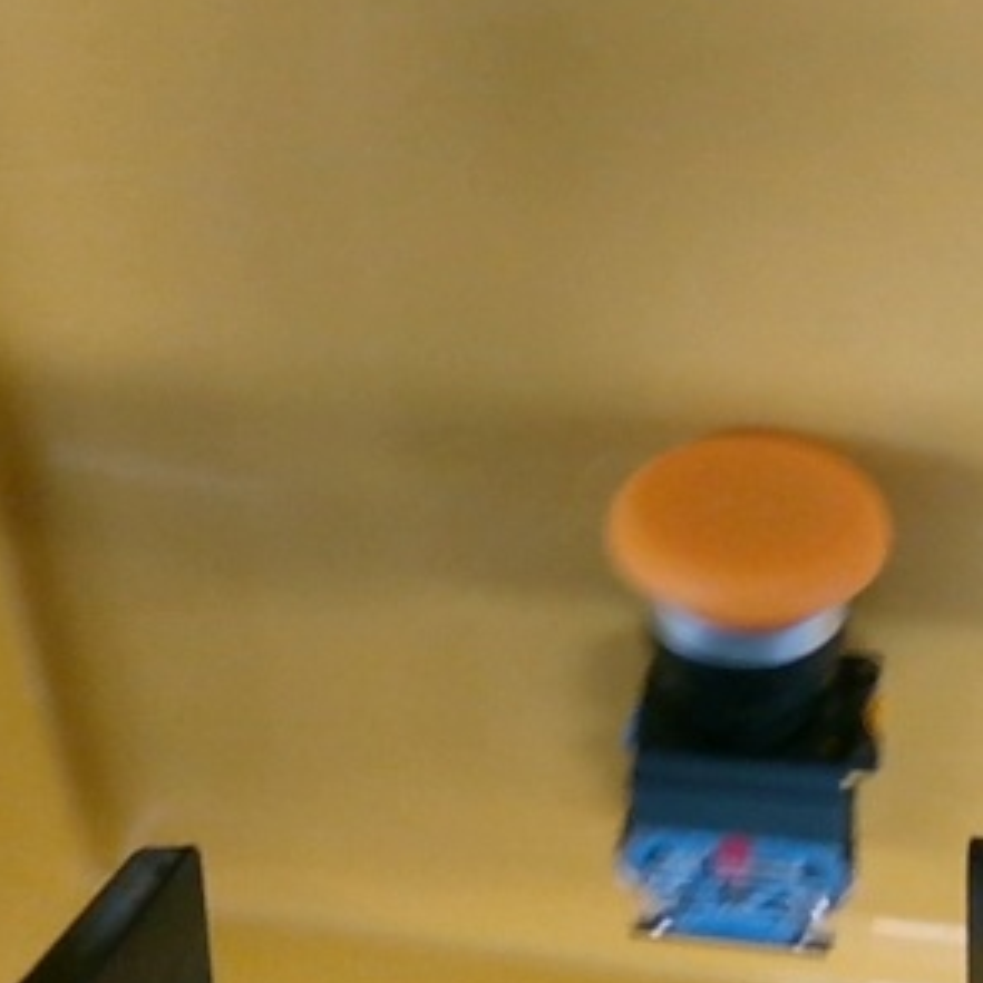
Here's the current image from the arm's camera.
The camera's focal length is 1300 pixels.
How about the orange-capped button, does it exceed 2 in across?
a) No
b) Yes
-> a
